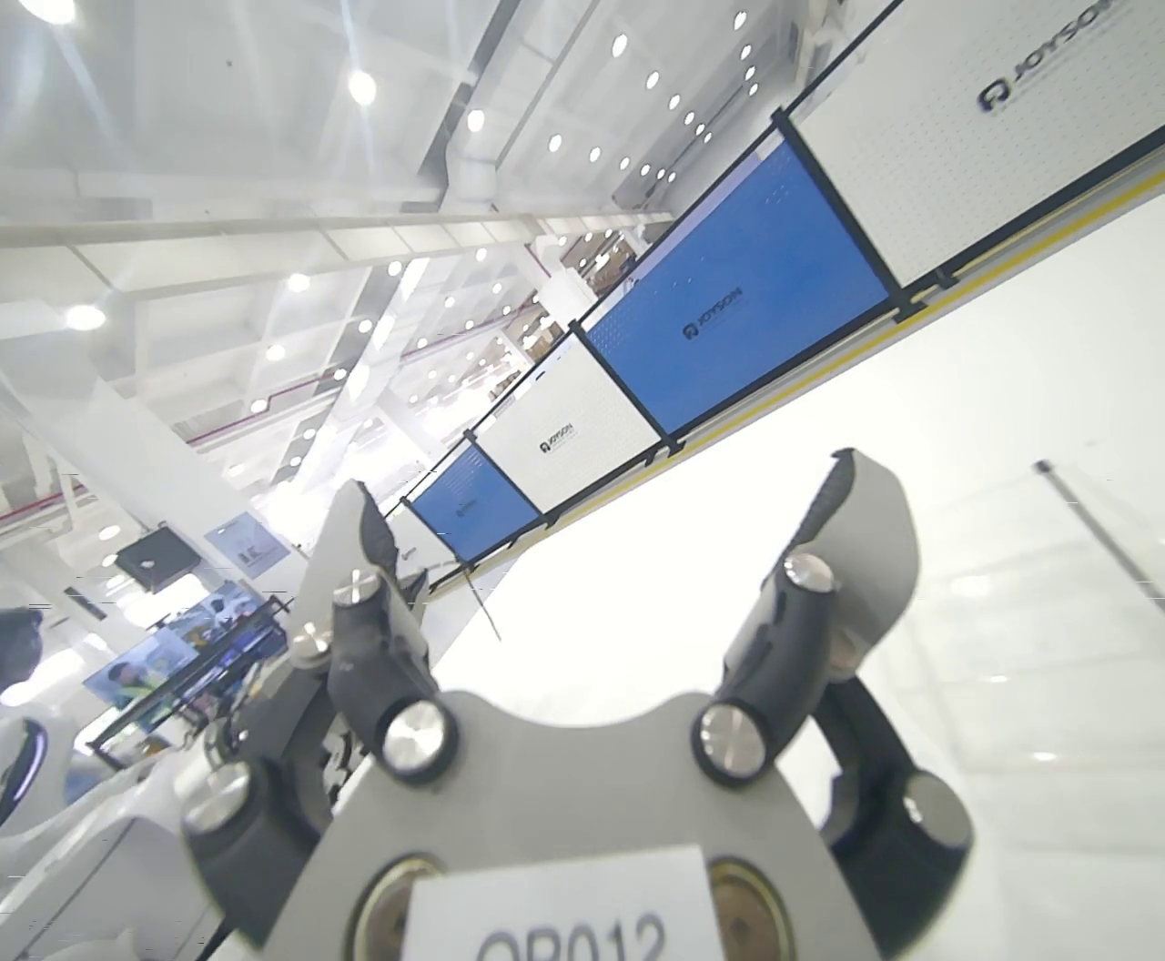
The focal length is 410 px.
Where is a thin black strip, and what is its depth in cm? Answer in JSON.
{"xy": [803, 151], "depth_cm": 178.0}
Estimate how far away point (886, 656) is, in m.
0.20
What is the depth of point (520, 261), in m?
9.68
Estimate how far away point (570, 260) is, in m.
10.24
